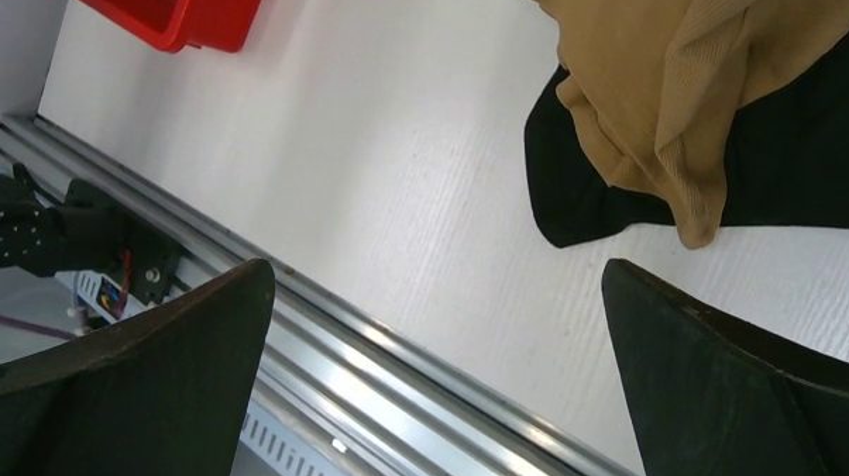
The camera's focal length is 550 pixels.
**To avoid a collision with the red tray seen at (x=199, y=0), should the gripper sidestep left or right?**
right

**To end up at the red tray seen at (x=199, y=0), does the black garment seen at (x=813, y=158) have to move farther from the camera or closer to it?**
farther

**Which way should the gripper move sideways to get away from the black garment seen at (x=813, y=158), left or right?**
left

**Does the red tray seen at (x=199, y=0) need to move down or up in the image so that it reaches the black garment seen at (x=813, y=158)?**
down

